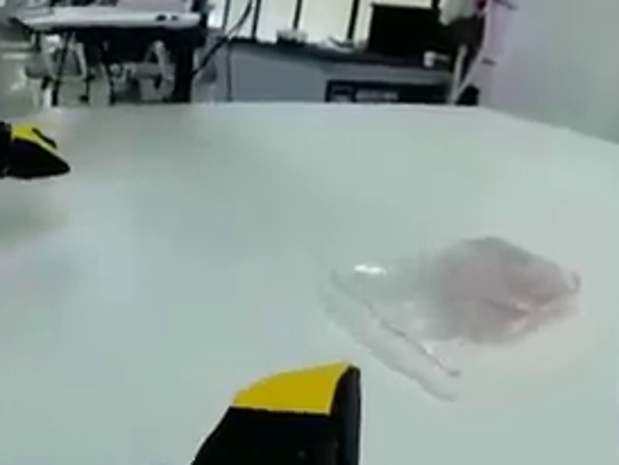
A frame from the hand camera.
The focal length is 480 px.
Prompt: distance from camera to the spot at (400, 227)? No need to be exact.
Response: 36 cm

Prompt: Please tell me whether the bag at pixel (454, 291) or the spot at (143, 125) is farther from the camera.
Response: The spot at (143, 125)

